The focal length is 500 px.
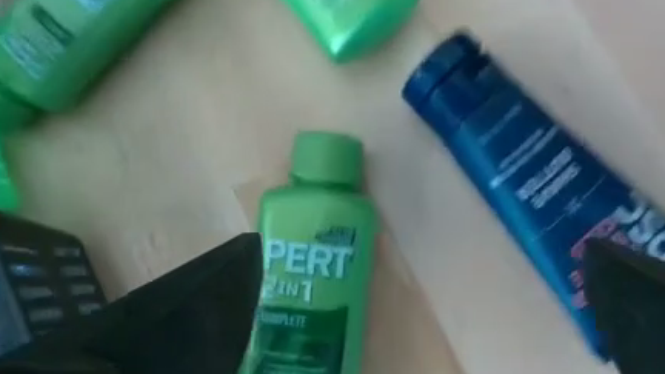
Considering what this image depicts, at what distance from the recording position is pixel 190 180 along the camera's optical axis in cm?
20.9

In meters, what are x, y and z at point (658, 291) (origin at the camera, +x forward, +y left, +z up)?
(0.077, -0.053, -0.017)

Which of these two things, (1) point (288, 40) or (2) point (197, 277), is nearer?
(2) point (197, 277)

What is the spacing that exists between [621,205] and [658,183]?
0.104ft

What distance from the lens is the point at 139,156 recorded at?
0.215 meters

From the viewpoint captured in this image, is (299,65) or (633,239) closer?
(633,239)

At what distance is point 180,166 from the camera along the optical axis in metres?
0.211

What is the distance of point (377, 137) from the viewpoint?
19.3 cm

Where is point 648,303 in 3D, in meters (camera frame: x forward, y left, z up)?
(0.080, -0.053, -0.020)

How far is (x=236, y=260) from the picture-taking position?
0.095 metres

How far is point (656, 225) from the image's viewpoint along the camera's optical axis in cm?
14.4

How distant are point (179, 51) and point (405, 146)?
106 millimetres

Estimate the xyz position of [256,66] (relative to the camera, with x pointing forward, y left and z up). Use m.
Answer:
(0.208, 0.031, 0.050)

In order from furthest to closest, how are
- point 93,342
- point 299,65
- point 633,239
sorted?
point 299,65 → point 633,239 → point 93,342

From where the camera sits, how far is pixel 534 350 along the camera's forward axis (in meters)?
0.171

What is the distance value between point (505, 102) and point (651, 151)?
0.203 ft

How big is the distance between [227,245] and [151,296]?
2.5cm

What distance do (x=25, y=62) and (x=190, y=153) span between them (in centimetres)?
6.5

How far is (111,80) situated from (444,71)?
14.6 cm

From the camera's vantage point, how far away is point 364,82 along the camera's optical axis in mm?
197

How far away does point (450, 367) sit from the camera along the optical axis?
17.7 cm

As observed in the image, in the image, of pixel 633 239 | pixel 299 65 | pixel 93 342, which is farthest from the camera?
pixel 299 65

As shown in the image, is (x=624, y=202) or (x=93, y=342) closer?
(x=93, y=342)
